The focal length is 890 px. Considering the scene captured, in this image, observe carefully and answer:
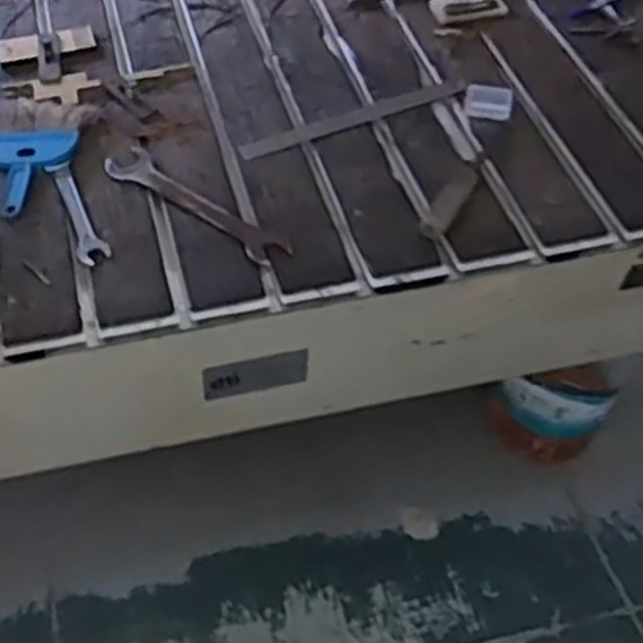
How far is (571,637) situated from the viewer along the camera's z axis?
1.539 m

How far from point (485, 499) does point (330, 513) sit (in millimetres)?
271

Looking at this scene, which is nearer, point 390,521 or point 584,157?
point 584,157

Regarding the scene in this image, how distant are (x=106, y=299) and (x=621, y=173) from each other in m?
0.630

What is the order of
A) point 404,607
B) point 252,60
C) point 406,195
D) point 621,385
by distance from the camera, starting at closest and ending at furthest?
point 406,195 < point 252,60 < point 404,607 < point 621,385

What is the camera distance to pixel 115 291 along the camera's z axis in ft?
3.119

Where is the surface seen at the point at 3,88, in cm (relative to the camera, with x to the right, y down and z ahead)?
(-42.8, -31.3, 113.3)

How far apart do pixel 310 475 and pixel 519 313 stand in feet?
2.266

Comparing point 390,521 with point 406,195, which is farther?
point 390,521

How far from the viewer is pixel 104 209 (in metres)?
1.014

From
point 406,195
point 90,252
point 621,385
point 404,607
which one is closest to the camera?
point 90,252

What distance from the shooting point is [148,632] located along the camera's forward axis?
1481mm

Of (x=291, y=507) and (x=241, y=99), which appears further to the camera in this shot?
(x=291, y=507)

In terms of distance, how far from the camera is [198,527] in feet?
5.356

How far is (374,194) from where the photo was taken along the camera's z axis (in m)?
1.045

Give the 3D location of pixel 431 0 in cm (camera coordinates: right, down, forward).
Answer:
(16.2, -47.0, 128.8)

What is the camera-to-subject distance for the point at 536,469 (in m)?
1.702

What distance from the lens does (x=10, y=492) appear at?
5.075 ft

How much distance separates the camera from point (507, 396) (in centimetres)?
164.3

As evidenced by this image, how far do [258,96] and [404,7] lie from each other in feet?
0.976

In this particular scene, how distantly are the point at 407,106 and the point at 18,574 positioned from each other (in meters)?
1.017

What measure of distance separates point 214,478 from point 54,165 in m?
0.776

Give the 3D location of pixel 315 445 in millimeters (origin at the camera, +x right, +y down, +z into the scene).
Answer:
(-16, 221, 1670)
